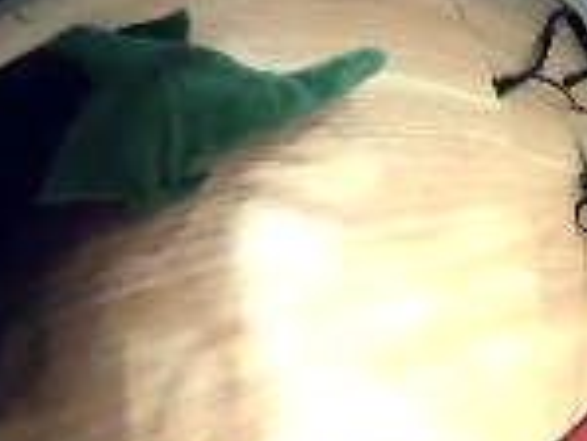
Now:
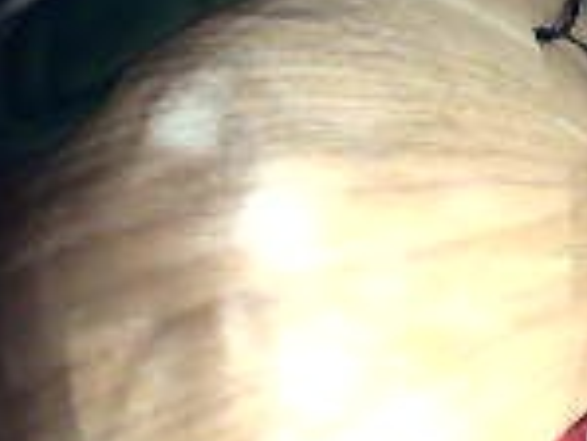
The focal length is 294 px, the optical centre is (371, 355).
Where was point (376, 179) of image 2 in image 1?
[383, 231]
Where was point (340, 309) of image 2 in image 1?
[365, 312]
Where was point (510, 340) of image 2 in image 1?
[489, 336]
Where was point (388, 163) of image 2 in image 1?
[390, 220]
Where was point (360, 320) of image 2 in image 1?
[378, 320]
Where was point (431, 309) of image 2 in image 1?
[425, 312]
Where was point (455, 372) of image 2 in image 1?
[446, 358]
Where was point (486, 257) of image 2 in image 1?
[463, 276]
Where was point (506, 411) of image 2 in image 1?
[493, 393]
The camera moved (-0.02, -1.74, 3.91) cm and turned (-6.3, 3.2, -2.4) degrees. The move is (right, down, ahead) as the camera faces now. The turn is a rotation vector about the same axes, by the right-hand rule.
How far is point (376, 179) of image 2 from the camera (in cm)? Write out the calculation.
In image 1: (383, 231)
Lens distortion: too large to triangulate
Depth: about 6.3 cm
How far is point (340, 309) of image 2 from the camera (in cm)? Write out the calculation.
In image 1: (365, 312)
Lens distortion: small
Without the rotation = (365, 312) rotated by (6.3, -3.2, 2.4) degrees = (351, 278)
Disparity in y = 278 - 309 = -31 px
Pixels from centre = 278 - 355 = -77 px
Depth = (focal length * move down - pixels from centre * move ahead) / disparity = (294 * (-1.74) - (-77) * 3.91) / (-31) = (-511.56 - (-301.07)) / (-31) = -210.49 / (-31) = 6.8 cm
